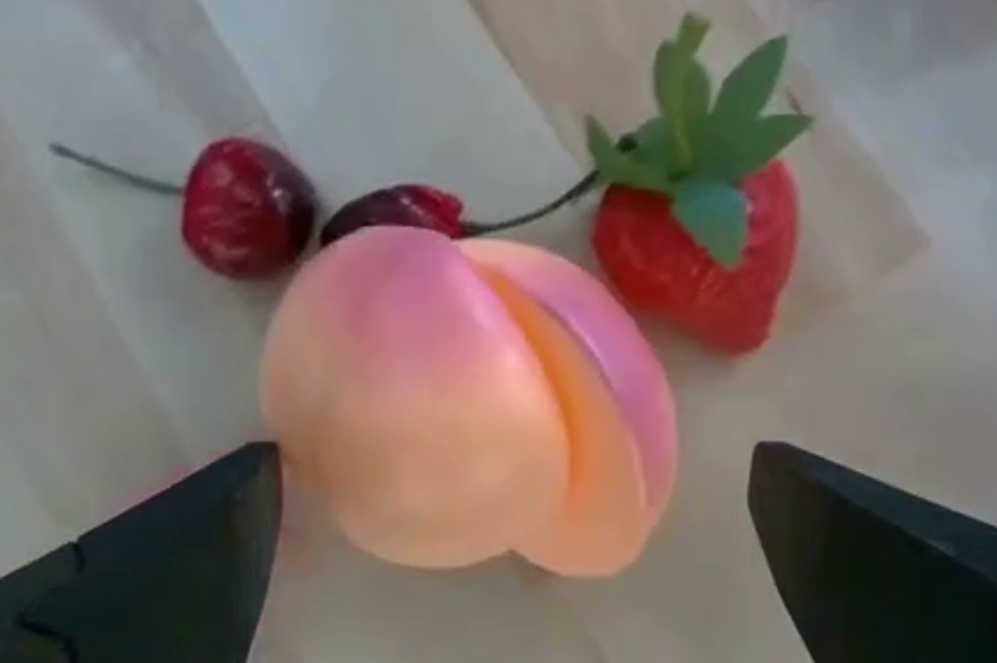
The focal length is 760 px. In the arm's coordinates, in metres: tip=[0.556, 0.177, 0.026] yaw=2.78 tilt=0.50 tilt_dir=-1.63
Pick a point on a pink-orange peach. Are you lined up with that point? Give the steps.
Pink-orange peach: pixel (472, 407)
Where the gripper would land: (537, 479)
Error right in the image ~ -0.008 m
Error up in the image ~ 0.010 m
Image right, in the arm's axes = (cos(yaw), sin(yaw)) = (cos(2.78), sin(2.78)) = (-0.935, 0.354)
Image up, in the arm's axes = (-sin(yaw), cos(yaw)) = (-0.354, -0.935)
Move = error right * image right + error up * image up = -0.008 * (-0.935, 0.354) + 0.010 * (-0.354, -0.935) = (0.004, -0.012) m
Goal = tip + move = (0.556, 0.177) + (0.004, -0.012) = (0.560, 0.165) m
Length of the move = sqrt(0.004**2 + (-0.012)**2) = 0.013 m
Lined up (within 0.02 m)? 0.013 < 0.02, so yes
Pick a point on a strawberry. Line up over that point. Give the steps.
Strawberry: pixel (703, 232)
Where the gripper would land: (537, 479)
Error right in the image ~ 0.024 m
Error up in the image ~ 0.036 m
Image right, in the arm's axes = (cos(yaw), sin(yaw)) = (cos(2.78), sin(2.78)) = (-0.935, 0.354)
Image up, in the arm's axes = (-sin(yaw), cos(yaw)) = (-0.354, -0.935)
Move = error right * image right + error up * image up = 0.024 * (-0.935, 0.354) + 0.036 * (-0.354, -0.935) = (-0.035, -0.025) m
Goal = tip + move = (0.556, 0.177) + (-0.035, -0.025) = (0.521, 0.152) m
Length of the move = sqrt((-0.035)**2 + (-0.025)**2) = 0.043 m
Lined up already (within 0.02 m)? 0.043 >= 0.02, so no
